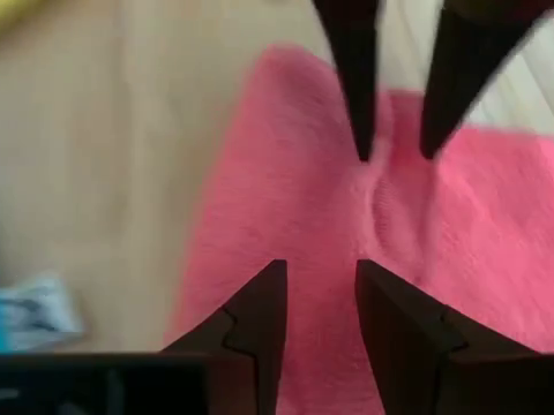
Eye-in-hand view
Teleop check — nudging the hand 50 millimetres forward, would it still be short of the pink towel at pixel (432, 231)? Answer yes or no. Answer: yes
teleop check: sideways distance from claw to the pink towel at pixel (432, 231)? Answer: 54 millimetres to the right
